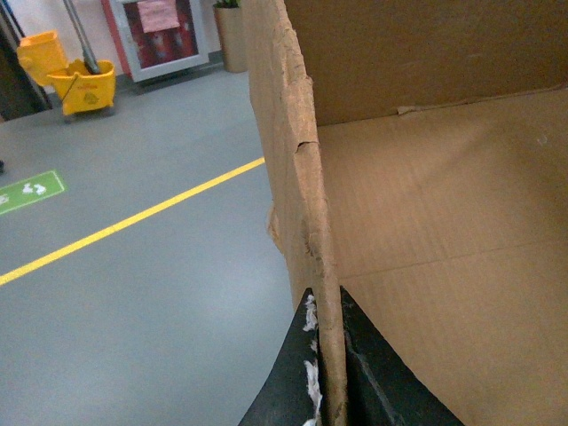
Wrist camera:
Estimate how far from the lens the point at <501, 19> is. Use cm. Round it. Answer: 27
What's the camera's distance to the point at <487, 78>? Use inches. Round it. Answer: 13
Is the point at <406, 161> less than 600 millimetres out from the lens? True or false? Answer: True
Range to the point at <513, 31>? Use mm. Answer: 279
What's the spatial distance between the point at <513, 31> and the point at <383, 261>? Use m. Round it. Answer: 0.21
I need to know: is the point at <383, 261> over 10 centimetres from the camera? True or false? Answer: True
